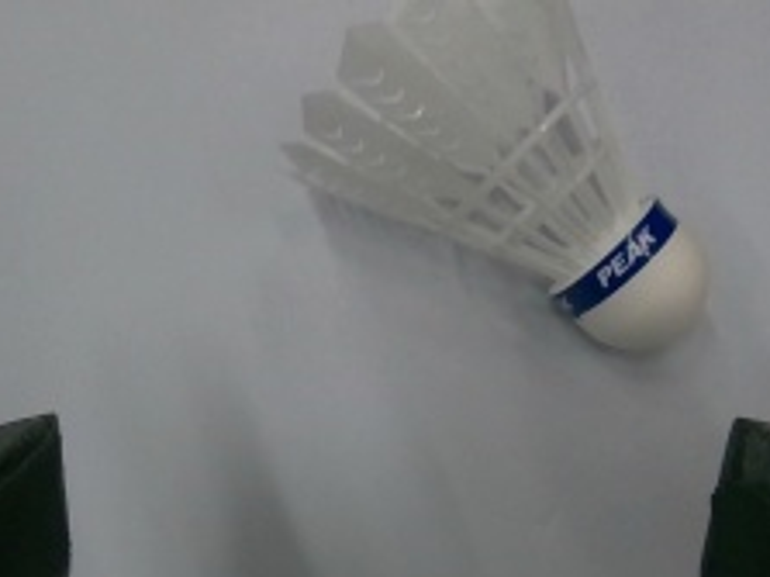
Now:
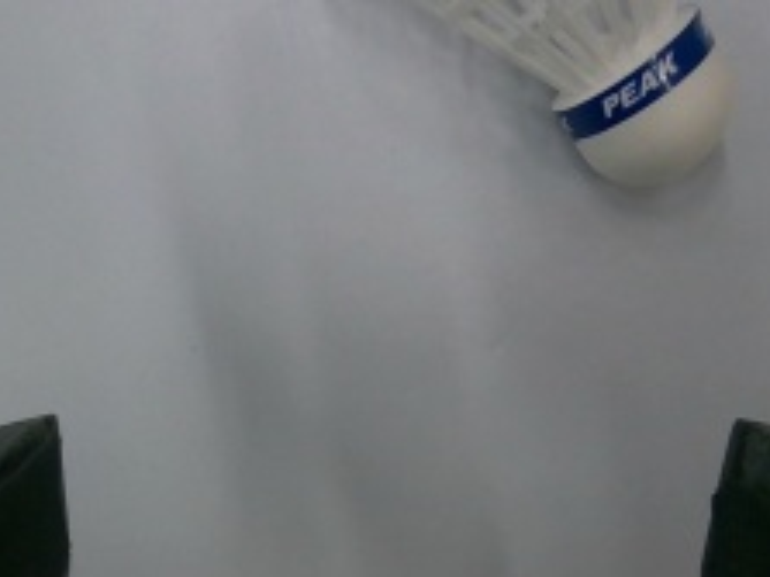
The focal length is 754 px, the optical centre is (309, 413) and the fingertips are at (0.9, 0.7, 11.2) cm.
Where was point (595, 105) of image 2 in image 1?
[591, 279]
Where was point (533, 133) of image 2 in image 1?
[535, 323]
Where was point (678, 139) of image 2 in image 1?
[669, 300]
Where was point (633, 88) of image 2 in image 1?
[621, 258]
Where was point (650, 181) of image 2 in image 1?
[650, 343]
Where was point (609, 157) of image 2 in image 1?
[609, 324]
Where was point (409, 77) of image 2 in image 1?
[413, 291]
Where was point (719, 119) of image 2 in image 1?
[700, 282]
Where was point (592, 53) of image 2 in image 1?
[579, 237]
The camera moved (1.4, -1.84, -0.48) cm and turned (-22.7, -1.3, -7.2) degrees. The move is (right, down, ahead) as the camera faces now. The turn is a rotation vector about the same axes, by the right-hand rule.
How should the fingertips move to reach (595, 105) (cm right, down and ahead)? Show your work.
Match in image 1: (591, 279)
Lens distortion: small
Without the rotation = (591, 279) rotated by (22.7, 1.3, 7.2) degrees = (696, -27)
Disparity in y = -27 − 105 = -132 px
Pixels from centre = -27 − 413 = -440 px
Depth = (focal length × move down − pixels from centre × move ahead) / disparity = (754 × (-1.84) − (-440) × (-0.48)) / (-132) = (-1387.36 − 211.2) / (-132) = -1598.56 / (-132) = 12.1 cm
Right of the camera = (x − centre x) × depth / focal length = (595 − 309) × 12.1 / 754 = 4.6 cm
Down from the camera = (y − centre y) × depth / focal length = (105 − 413) × 12.1 / 754 = -4.9 cm
From the fingertips = (right, down, depth) − fingertips = (4.6, -4.9, 12.1) − (0.9, 0.7, 11.2) = (3.7, -5.6, 0.9) cm
Would closing now pinch that exact spot? no
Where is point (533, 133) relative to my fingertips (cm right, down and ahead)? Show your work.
Match in image 1: (535, 323)
Lens distortion: small
Without the rotation = (535, 323) rotated by (22.7, 1.3, 7.2) degrees = (617, 22)
Disparity in y = 22 − 133 = -111 px
Pixels from centre = 22 − 413 = -391 px
Depth = (focal length × move down − pixels from centre × move ahead) / disparity = (754 × (-1.84) − (-391) × (-0.48)) / (-111) = (-1387.36 − 187.68) / (-111) = -1575.04 / (-111) = 14.2 cm
Right of the camera = (x − centre x) × depth / focal length = (533 − 309) × 14.2 / 754 = 4.2 cm
Down from the camera = (y − centre y) × depth / focal length = (133 − 413) × 14.2 / 754 = -5.3 cm
From the fingertips = (right, down, depth) − fingertips = (4.2, -5.3, 14.2) − (0.9, 0.7, 11.2) = (3.3, -6.0, 3.0) cm
Would closing now pinch that exact spot? no
